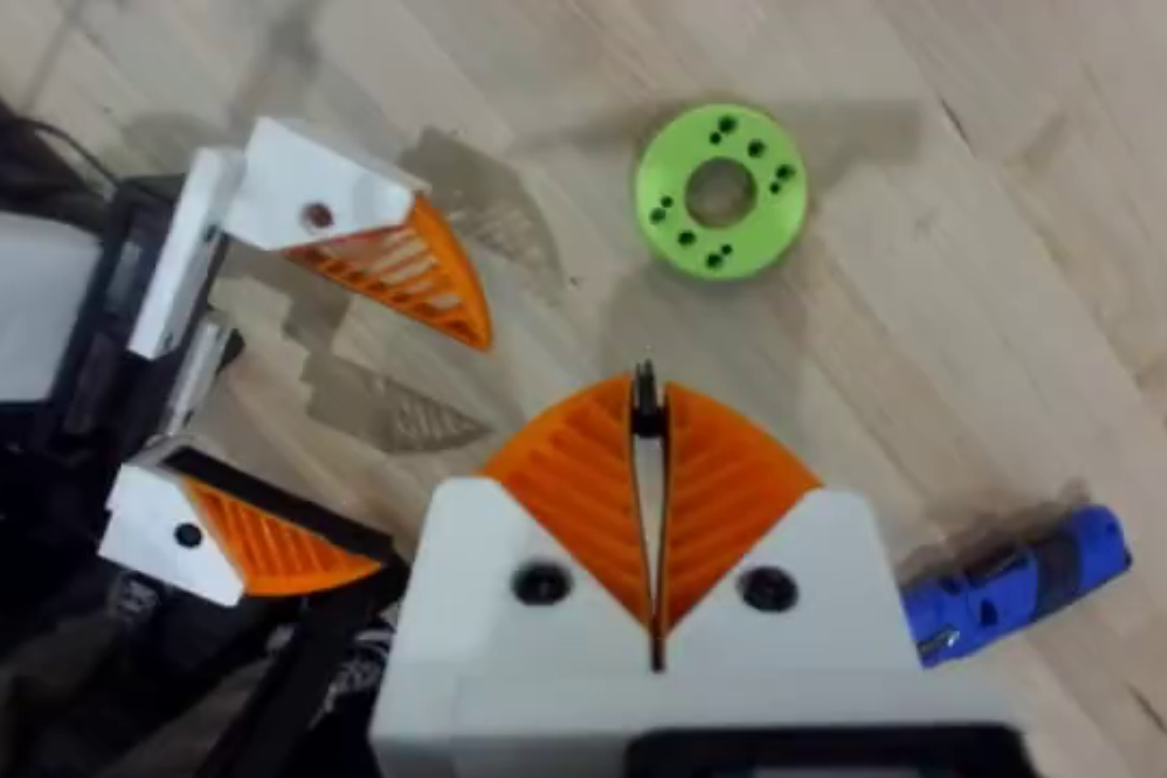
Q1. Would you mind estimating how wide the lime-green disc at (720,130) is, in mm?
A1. about 88 millimetres

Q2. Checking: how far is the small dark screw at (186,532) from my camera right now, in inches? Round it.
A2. about 12 inches

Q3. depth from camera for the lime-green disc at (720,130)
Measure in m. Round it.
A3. about 0.40 metres

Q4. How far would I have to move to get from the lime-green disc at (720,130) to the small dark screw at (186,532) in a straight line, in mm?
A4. about 299 millimetres

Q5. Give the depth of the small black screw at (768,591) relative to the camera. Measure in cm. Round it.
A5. about 13 centimetres

